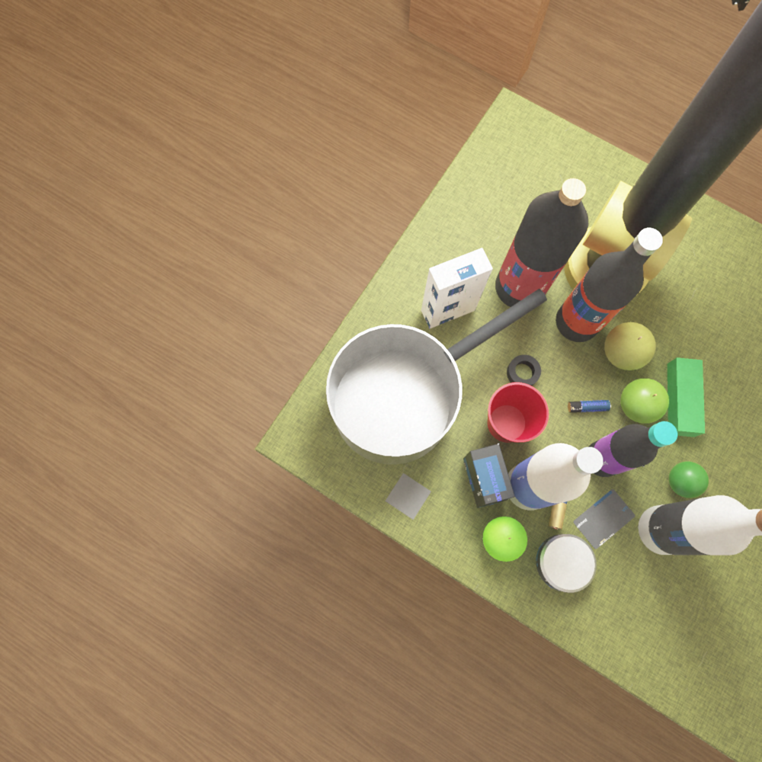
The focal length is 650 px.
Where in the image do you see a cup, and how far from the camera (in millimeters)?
(517, 413), 1065 millimeters

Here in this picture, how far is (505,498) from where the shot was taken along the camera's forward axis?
95.3 cm

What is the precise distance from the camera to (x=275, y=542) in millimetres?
1622

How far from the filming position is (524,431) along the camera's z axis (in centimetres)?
105.0

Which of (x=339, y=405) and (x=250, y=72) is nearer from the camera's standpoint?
(x=339, y=405)

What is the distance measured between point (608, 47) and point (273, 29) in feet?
3.409

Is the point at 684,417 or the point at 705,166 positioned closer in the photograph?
the point at 705,166

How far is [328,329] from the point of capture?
1.768m

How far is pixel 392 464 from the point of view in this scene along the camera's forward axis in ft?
3.426

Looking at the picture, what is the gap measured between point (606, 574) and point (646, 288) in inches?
19.29

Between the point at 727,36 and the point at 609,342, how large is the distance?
62.19 inches

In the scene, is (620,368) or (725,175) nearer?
(620,368)

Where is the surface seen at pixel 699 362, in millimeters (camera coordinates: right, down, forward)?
(518, -30, 1058)

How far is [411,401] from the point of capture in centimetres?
106.8

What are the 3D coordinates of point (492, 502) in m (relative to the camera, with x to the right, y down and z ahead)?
(0.164, 0.178, 0.952)

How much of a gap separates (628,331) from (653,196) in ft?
0.771

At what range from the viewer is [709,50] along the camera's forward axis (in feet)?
6.616

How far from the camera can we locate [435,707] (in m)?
1.530
